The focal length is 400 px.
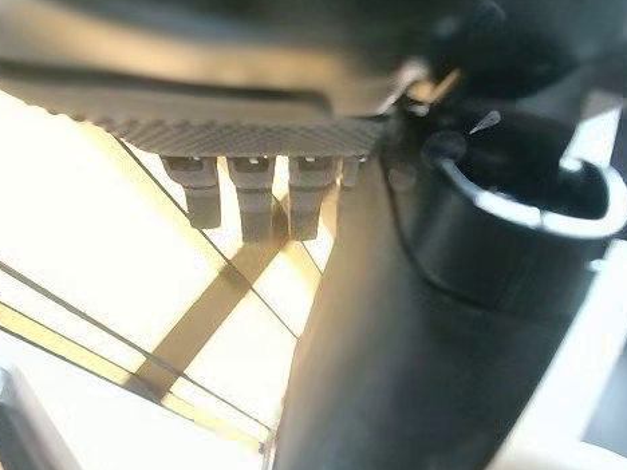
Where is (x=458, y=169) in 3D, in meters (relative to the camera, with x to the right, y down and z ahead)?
(0.019, -0.009, 0.057)

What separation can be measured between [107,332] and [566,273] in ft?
2.598

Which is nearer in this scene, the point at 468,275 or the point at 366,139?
the point at 468,275

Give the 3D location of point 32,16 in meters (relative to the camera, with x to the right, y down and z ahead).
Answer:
(-0.030, -0.023, 0.045)

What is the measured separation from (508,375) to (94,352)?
2.565 feet

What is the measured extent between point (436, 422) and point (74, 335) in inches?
29.20

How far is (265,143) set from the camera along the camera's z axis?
0.078 m

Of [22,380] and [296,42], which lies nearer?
[296,42]

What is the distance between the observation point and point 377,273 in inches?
2.41

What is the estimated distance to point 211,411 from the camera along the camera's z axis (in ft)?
3.054

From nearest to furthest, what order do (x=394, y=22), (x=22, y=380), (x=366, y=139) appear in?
(x=394, y=22) < (x=366, y=139) < (x=22, y=380)

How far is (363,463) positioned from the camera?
7.5cm

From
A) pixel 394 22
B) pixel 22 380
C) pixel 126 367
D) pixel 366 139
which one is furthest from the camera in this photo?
pixel 126 367

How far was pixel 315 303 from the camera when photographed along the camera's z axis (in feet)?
0.245

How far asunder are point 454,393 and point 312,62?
5.1cm

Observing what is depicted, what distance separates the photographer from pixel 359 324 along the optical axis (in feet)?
0.214

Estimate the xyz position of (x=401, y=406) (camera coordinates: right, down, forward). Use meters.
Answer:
(0.014, 0.028, 0.066)

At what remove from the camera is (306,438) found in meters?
0.079

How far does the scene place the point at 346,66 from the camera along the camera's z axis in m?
0.052

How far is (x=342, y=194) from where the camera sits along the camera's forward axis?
87 millimetres

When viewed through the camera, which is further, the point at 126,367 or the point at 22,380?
the point at 126,367

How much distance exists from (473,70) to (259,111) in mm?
29
